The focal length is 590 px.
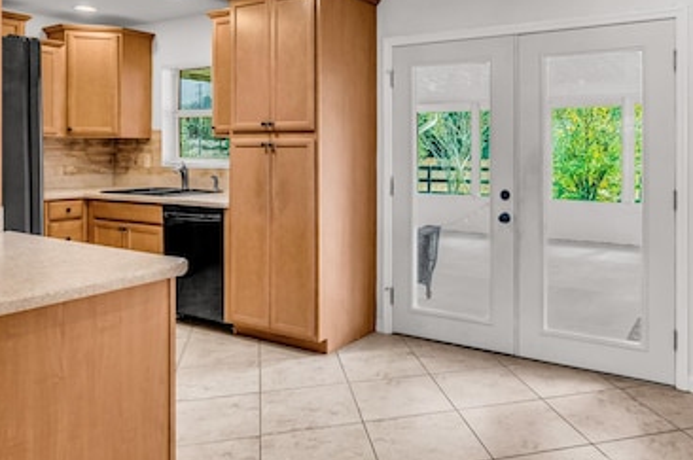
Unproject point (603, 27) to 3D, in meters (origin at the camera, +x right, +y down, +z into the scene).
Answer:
(1.42, -1.12, 3.04)

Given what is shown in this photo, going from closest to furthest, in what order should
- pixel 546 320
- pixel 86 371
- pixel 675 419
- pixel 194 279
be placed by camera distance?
pixel 86 371
pixel 675 419
pixel 546 320
pixel 194 279

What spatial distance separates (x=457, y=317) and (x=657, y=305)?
1.24m

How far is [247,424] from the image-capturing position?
292 cm

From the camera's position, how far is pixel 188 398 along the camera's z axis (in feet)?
10.7

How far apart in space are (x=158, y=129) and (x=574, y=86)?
12.6 ft

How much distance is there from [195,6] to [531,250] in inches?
128

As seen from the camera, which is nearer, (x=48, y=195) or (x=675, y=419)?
(x=675, y=419)

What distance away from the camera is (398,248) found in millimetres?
4067

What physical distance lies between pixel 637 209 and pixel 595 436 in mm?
1215

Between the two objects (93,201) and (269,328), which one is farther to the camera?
(93,201)

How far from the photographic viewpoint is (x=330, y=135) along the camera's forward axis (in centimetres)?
371

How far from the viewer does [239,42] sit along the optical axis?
3977mm

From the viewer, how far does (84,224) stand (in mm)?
5104

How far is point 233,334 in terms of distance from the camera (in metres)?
4.34

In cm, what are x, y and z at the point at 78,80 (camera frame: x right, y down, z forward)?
(-225, -130, 528)

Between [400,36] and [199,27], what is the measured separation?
6.96 feet

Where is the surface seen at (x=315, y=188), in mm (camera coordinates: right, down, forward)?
(-179, -266, 3704)

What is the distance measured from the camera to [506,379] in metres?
3.29

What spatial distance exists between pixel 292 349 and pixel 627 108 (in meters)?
2.52

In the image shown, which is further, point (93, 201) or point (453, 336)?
point (93, 201)

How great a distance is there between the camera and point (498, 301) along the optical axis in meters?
3.62

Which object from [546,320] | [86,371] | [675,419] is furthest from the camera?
[546,320]
